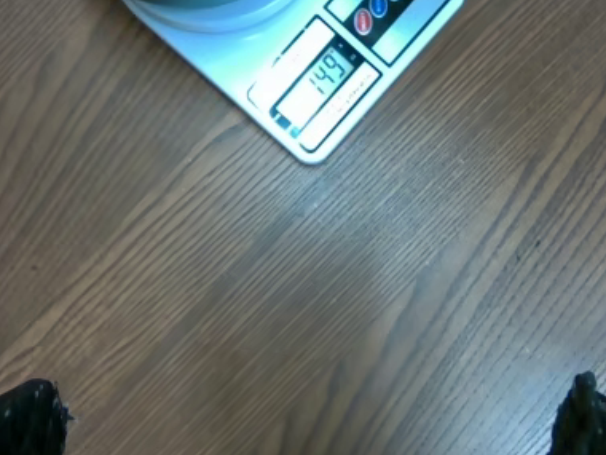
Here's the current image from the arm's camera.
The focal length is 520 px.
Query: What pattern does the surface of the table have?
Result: Streaky wood grain
Query: how far left right up down to get on the scale located at (330, 74)
I need it in mm. Use a full sentence.
Result: In the wrist camera view, aligning the jaws with the scale located at (330, 74) takes a move of 9 millimetres right and 15 millimetres up.
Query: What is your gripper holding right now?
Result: My gripper isn't holding anything; its fingers are apart with only the tabletop visible between them.
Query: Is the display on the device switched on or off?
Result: The display is switched on and showing digits.
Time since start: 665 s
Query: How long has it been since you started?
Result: It has been 665 seconds since I started.
